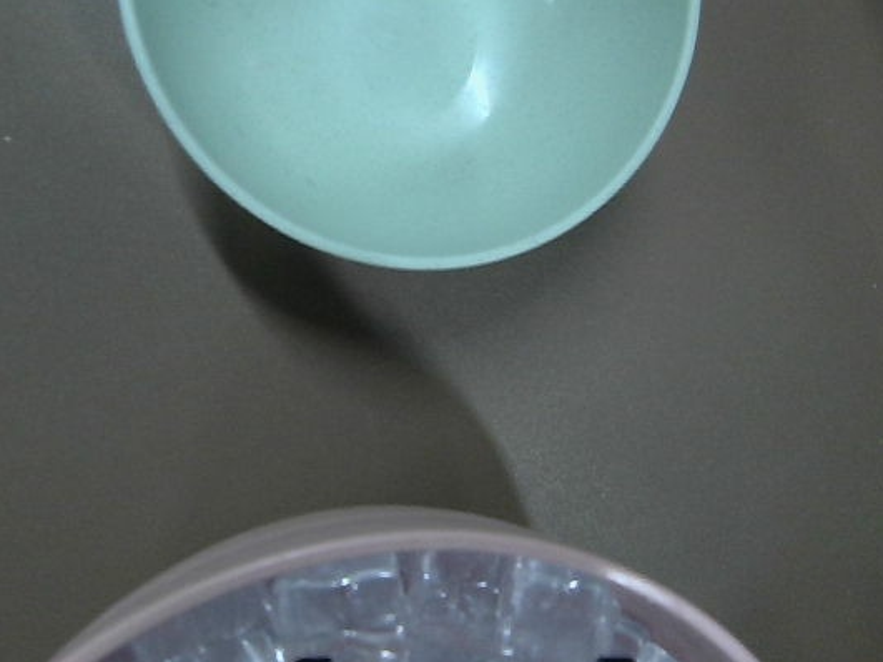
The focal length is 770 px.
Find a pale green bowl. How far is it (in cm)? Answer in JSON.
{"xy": [421, 69], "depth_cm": 22.7}
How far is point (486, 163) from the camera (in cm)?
22.0
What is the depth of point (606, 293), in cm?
24.6
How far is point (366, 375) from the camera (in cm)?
23.3
